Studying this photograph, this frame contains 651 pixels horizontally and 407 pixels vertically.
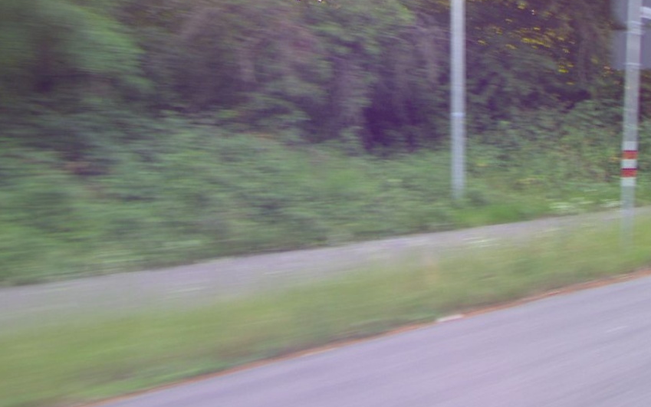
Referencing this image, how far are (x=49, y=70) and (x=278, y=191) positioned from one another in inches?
278

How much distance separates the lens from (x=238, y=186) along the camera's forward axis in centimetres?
1122

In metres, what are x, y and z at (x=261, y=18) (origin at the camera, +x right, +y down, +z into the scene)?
(-1.27, -3.51, 14.74)

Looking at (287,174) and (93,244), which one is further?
(287,174)

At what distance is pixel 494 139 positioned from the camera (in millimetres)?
18461

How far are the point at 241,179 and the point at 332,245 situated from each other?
190 cm

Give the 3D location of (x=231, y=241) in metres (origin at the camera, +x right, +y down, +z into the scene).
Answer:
(-1.19, 0.44, 9.69)

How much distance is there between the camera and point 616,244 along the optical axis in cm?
828

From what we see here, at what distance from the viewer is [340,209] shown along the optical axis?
36.7 feet

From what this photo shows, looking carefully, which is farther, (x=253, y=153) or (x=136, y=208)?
(x=253, y=153)

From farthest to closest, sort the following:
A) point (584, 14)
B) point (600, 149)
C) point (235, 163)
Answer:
point (584, 14) > point (600, 149) > point (235, 163)

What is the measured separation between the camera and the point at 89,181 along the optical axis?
10.6m

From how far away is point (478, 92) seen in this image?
19.5 m

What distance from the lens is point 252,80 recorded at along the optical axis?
15923 millimetres

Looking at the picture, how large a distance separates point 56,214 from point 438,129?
36.9 feet

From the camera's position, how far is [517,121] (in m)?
18.7

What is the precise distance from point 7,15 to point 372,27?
707cm

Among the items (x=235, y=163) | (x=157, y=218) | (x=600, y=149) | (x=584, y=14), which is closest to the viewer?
(x=157, y=218)

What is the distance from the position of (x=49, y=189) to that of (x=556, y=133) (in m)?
12.4

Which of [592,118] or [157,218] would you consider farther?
[592,118]

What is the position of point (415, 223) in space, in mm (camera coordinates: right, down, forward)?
(1376, 280, 11781)

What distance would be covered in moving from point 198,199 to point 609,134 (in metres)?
11.9

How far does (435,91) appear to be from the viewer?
18480 mm
